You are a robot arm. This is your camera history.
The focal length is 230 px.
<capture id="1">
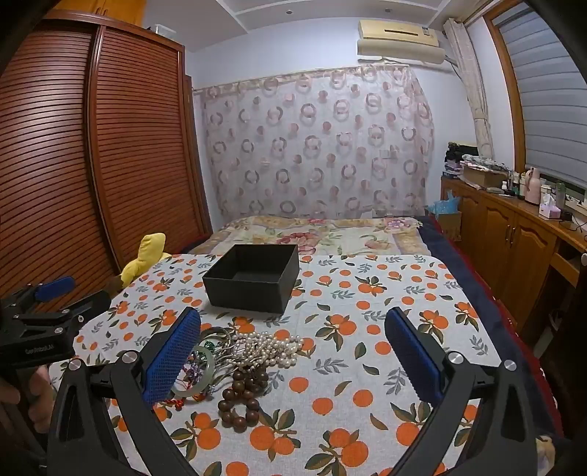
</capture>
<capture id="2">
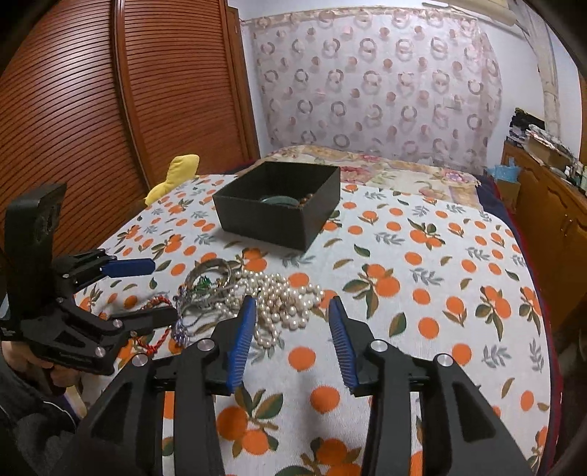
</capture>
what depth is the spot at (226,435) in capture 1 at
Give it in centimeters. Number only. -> 16
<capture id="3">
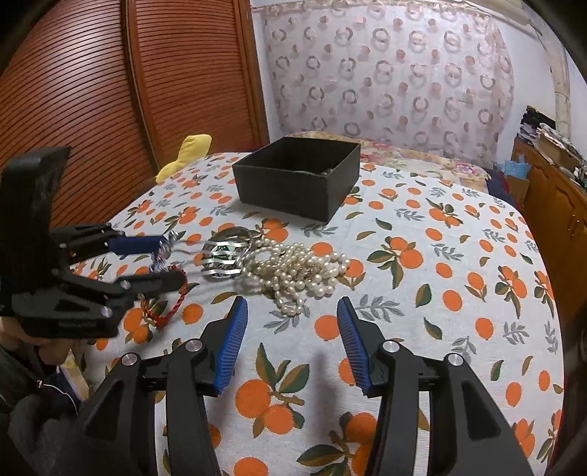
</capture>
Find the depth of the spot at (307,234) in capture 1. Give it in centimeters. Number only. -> 137
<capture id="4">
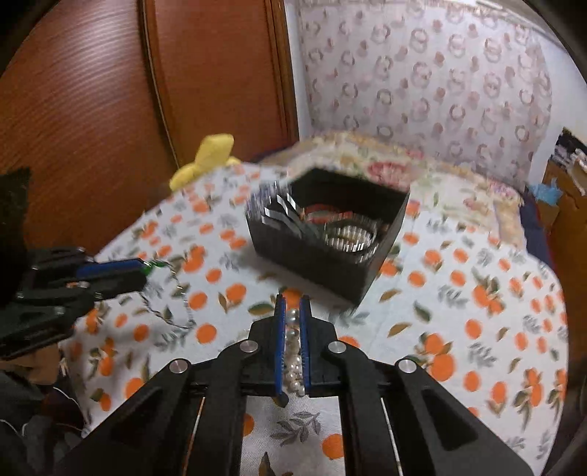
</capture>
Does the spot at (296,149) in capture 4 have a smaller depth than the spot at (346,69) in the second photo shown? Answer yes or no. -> yes
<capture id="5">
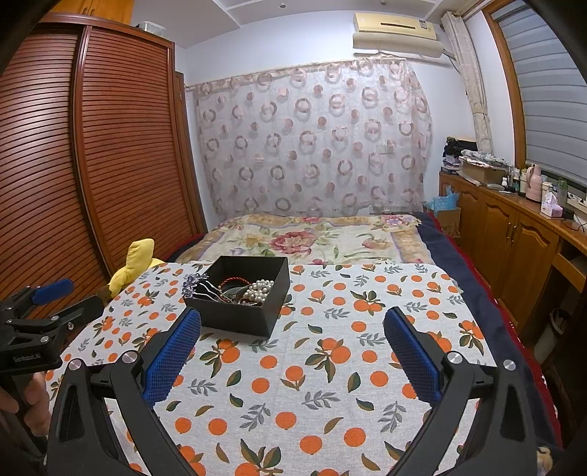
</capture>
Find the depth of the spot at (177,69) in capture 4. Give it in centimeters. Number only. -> 57
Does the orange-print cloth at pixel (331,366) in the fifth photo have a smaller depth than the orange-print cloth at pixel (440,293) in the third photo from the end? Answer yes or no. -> no
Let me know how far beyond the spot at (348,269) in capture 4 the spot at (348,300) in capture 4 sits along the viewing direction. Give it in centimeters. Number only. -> 3
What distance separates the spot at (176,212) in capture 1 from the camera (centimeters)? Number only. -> 120
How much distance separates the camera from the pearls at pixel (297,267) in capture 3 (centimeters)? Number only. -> 19
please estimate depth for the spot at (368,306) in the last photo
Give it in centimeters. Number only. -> 32
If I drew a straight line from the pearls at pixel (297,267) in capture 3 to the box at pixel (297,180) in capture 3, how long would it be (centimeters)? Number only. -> 10
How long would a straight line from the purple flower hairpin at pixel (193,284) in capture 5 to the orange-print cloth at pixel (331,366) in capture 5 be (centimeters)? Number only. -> 22
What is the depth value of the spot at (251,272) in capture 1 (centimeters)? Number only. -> 44
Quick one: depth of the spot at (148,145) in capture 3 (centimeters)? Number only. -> 73
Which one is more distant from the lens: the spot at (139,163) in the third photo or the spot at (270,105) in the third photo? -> spot at (270,105) in the third photo
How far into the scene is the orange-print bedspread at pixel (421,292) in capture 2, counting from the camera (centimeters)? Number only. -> 19
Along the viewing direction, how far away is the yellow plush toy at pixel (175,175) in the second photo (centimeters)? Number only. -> 61
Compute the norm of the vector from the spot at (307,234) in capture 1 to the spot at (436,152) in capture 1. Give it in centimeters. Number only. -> 166
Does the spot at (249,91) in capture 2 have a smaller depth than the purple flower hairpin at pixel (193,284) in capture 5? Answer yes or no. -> no
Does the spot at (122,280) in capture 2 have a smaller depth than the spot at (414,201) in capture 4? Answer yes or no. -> yes
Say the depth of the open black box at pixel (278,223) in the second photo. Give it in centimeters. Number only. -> 24
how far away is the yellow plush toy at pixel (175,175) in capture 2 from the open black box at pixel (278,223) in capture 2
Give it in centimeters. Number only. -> 54
